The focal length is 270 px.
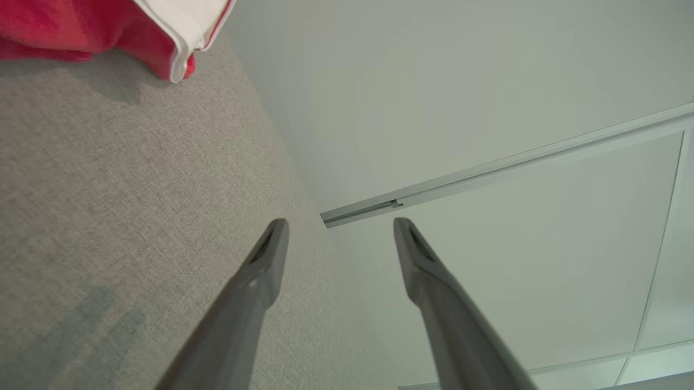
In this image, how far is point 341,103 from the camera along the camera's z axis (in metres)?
0.609

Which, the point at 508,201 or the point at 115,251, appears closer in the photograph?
the point at 115,251

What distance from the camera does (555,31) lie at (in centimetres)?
48.2

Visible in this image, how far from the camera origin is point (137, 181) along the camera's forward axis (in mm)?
154

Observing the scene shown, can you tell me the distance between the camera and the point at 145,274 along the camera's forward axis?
14.4 cm

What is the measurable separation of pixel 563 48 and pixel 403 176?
1.345 feet

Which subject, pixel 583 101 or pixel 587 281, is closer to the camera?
pixel 583 101

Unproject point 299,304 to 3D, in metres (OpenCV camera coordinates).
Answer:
(-0.048, 0.123, 0.280)

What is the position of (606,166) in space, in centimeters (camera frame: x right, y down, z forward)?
(59.4, -5.1, 58.3)

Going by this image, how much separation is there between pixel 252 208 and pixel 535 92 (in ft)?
1.977

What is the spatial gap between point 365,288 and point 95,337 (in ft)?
2.764

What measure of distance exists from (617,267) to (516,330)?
1.214 ft

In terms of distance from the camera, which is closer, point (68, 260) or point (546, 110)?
point (68, 260)

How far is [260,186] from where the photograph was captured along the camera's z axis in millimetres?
280

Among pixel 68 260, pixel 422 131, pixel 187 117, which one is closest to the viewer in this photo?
pixel 68 260

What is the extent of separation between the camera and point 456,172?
2.135 feet

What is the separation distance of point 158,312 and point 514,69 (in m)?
0.661

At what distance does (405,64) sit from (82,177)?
55.8 centimetres

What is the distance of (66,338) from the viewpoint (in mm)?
105

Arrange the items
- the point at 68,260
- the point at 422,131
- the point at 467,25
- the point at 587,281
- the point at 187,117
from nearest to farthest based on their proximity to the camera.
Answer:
the point at 68,260 → the point at 187,117 → the point at 467,25 → the point at 422,131 → the point at 587,281

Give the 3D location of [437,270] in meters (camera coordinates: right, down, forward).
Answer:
(0.027, 0.024, 0.077)

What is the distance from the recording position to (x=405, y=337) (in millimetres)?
1005

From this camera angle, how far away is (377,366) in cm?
52.2
